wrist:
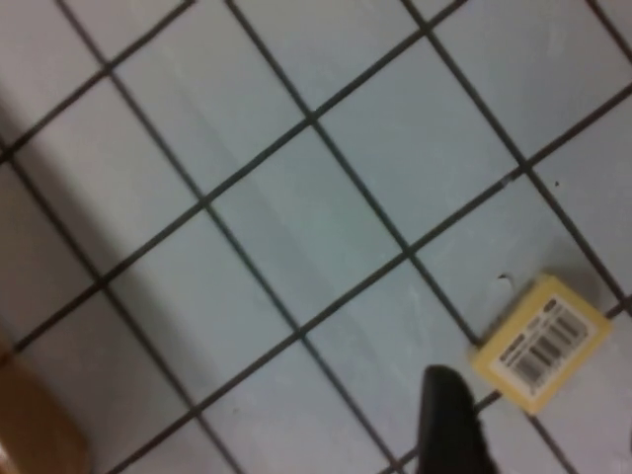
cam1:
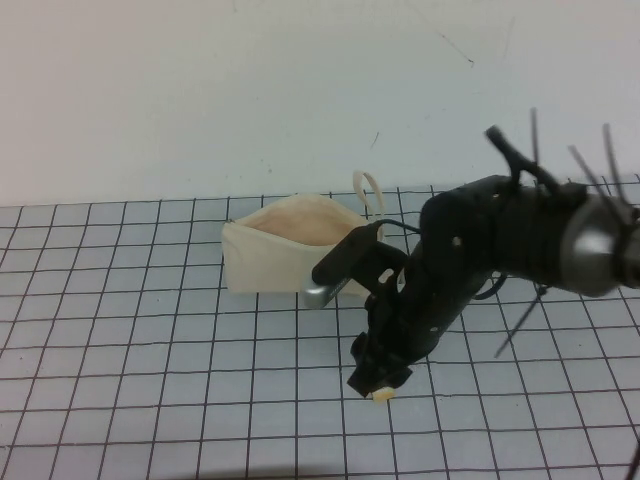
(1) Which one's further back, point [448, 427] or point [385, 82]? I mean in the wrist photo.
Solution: Point [385, 82]
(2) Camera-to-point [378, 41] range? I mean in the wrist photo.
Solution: 18.4 cm
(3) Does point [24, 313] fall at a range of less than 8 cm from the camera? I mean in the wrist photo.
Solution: No
